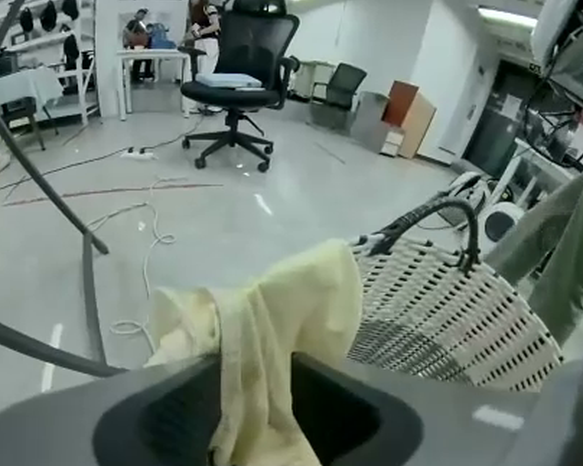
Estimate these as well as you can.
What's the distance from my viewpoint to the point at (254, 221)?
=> Roughly 89.6 cm
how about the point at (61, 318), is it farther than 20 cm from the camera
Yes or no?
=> Yes
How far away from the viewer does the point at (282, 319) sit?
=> Roughly 12.5 cm
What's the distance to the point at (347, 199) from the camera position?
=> Roughly 131.6 cm
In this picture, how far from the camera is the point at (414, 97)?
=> Roughly 255.6 cm
